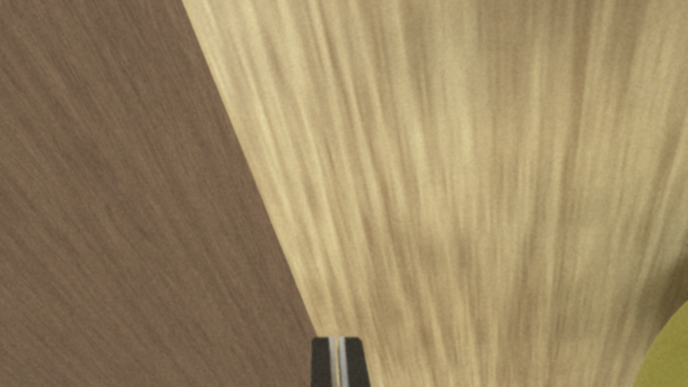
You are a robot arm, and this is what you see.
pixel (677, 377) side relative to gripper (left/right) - Right.
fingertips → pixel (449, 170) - 7.1 cm.
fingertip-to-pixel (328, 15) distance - 8.1 cm.
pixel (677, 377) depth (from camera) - 15.2 cm.
